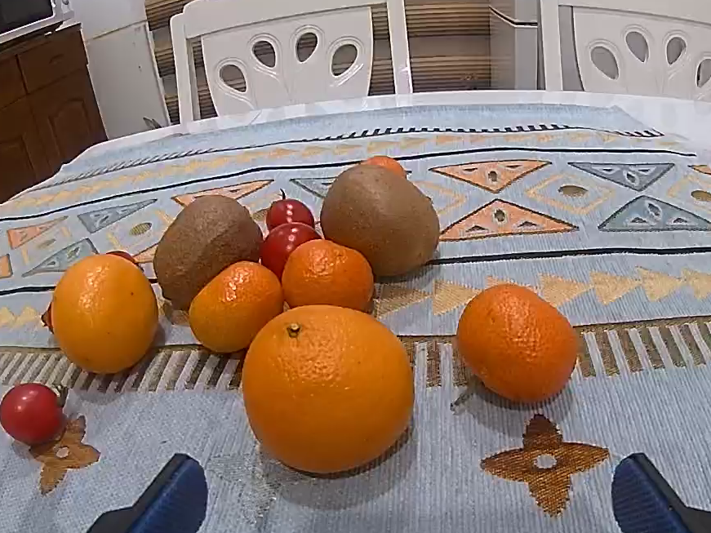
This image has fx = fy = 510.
<question>Is it true or false that the tomato located at [32, 415] lies on the side of the big orange located at [326, 378] opposite the right?</question>
<answer>True</answer>
<question>If the wrist turned the camera away from the tomato located at [32, 415], would it be turning left or right?</question>
<answer>Right</answer>
